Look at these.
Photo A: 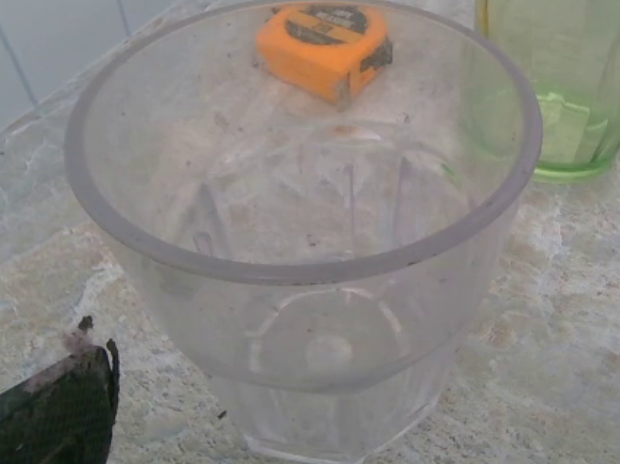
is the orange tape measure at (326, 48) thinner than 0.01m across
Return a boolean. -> False
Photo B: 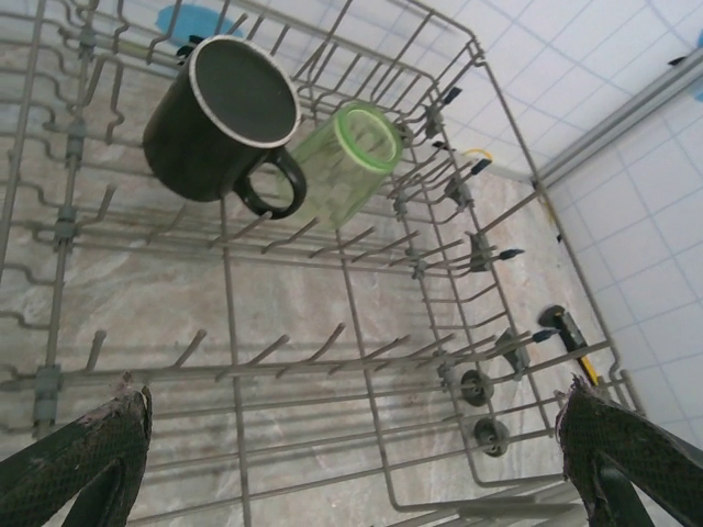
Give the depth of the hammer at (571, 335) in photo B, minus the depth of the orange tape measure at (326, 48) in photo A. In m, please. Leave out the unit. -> 0.431
